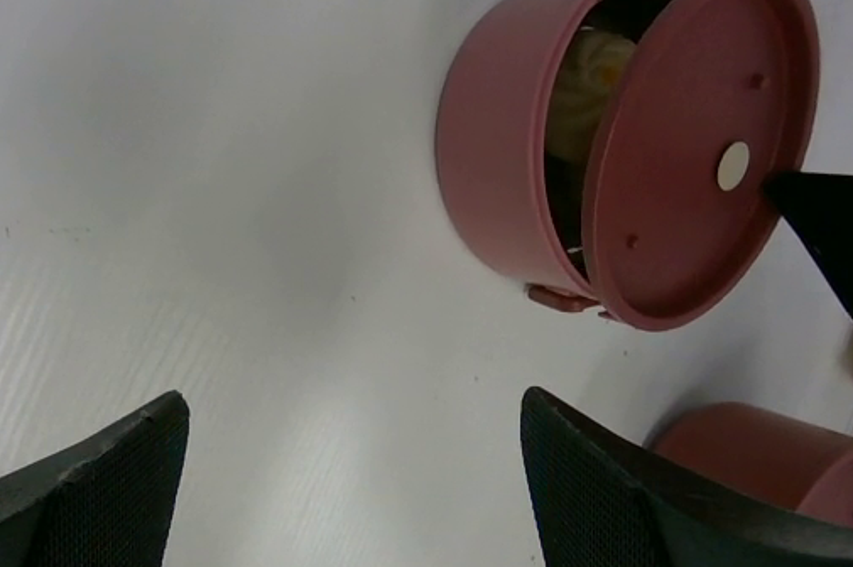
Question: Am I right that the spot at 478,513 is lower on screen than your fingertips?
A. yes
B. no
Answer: A

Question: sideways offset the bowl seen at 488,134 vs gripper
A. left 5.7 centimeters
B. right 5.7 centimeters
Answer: B

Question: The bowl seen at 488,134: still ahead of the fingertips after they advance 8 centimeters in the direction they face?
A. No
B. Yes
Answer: B

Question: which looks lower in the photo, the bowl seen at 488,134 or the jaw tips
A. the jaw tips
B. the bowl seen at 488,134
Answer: A

